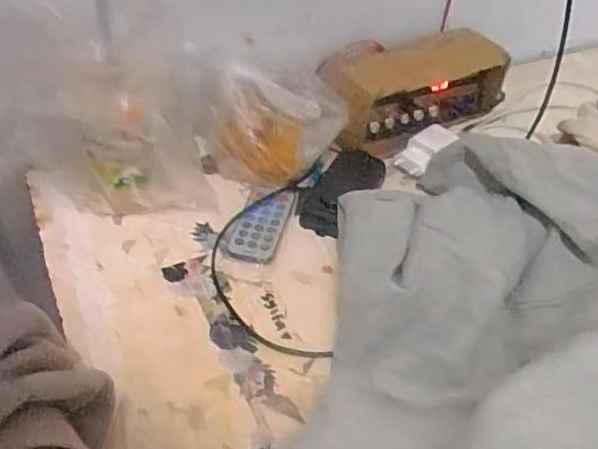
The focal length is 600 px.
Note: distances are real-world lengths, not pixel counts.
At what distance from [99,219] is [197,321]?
13.9 cm

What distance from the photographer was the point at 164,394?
15.50 inches

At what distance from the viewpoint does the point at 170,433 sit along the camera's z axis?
0.38 m

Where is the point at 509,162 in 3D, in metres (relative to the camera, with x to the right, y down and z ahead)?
(0.167, -0.050, 0.489)

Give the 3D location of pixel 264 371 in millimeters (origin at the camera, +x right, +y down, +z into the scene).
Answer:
(-24, 102, 414)

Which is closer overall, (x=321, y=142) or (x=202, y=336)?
(x=202, y=336)

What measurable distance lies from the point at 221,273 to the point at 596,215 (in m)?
0.28

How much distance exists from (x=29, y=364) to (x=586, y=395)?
0.29m

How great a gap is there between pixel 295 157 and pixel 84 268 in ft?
0.66

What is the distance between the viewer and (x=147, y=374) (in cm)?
40.4

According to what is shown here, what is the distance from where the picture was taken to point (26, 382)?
304 mm

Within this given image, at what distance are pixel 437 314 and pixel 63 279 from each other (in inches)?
10.99

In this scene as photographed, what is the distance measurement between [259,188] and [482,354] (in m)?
0.24

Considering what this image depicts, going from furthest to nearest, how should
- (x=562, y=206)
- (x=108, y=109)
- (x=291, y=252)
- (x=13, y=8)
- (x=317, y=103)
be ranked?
(x=317, y=103), (x=291, y=252), (x=562, y=206), (x=108, y=109), (x=13, y=8)

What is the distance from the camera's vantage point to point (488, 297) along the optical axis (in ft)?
1.34

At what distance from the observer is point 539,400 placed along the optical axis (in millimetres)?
316

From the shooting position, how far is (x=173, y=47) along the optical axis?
0.47 metres

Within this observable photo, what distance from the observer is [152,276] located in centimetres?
46.6

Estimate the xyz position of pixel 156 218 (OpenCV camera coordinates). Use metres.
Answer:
(-0.121, -0.005, 0.504)

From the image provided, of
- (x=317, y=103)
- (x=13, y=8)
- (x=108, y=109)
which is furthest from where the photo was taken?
(x=317, y=103)

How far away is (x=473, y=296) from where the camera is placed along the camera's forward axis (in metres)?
0.41

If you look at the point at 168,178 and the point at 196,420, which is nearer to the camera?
the point at 196,420

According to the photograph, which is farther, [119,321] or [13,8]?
[119,321]
